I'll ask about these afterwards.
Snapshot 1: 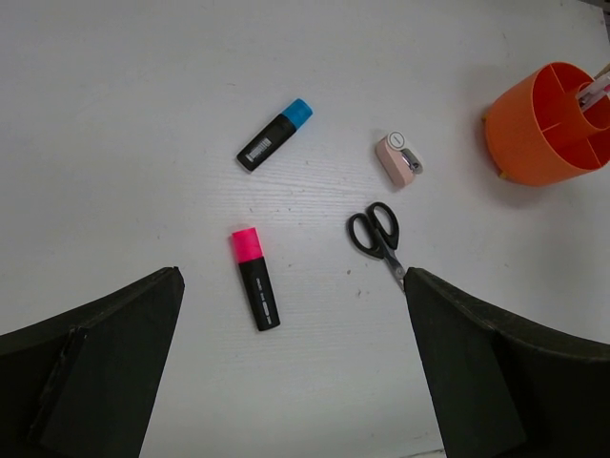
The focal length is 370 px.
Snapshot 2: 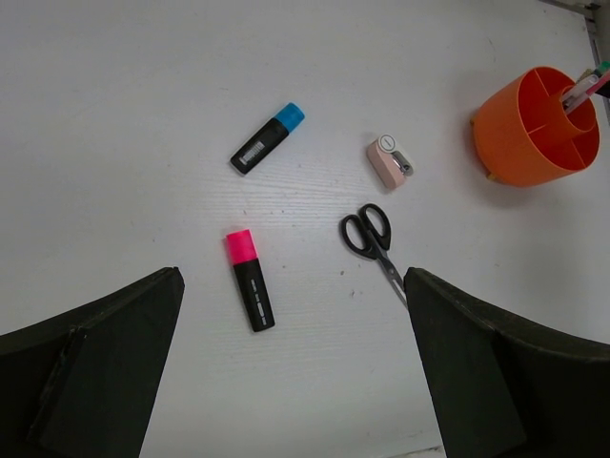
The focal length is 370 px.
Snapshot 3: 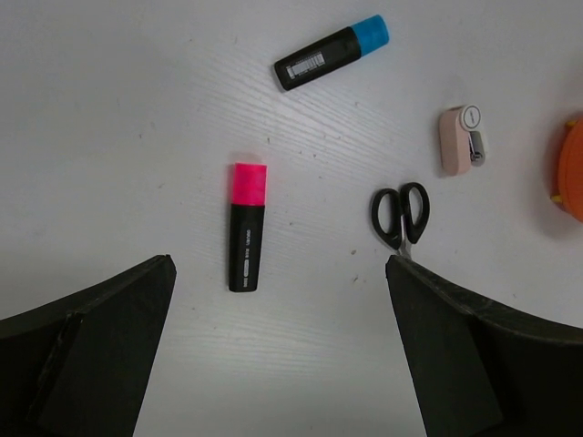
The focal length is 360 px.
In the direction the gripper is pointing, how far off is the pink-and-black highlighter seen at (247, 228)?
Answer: approximately 0.093 m
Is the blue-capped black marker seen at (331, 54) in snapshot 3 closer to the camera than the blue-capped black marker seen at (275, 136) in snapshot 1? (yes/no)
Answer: yes
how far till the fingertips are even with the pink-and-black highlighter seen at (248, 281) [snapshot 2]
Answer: approximately 0.121 m
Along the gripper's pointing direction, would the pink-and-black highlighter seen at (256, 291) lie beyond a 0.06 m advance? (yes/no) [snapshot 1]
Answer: yes
